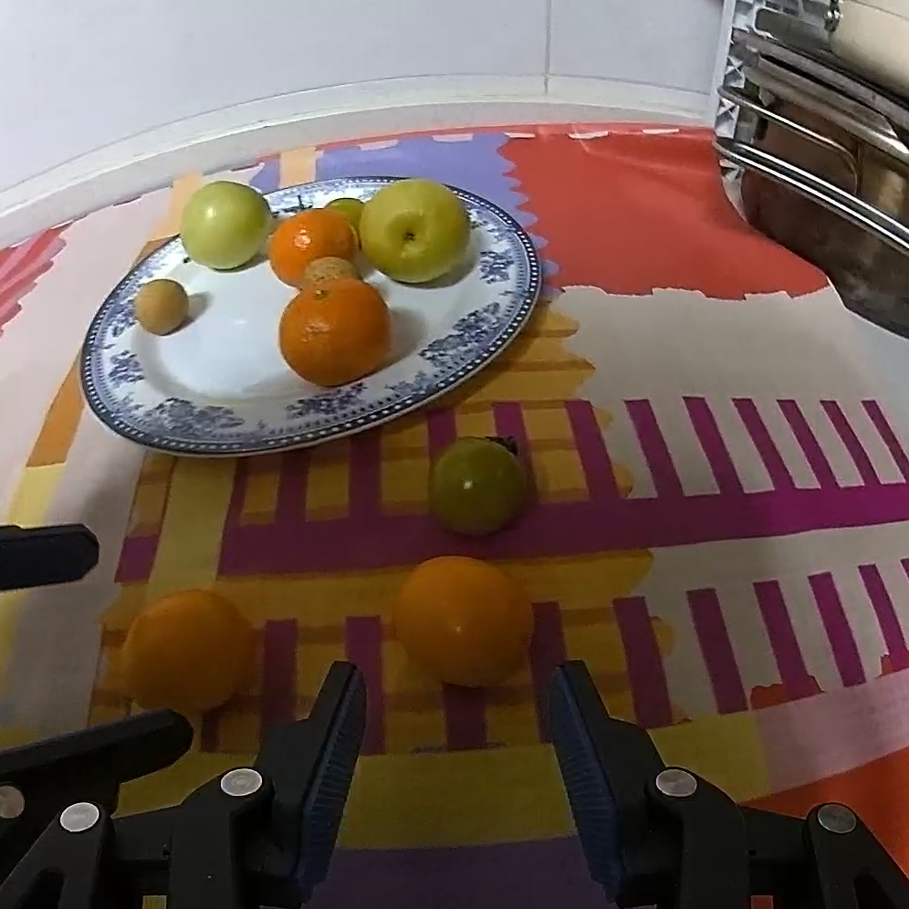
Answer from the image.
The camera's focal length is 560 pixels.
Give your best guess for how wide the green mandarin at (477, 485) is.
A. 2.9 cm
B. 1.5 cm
A
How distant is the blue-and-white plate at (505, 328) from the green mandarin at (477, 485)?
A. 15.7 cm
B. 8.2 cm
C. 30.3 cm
B
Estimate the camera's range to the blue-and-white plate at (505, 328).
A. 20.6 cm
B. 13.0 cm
A
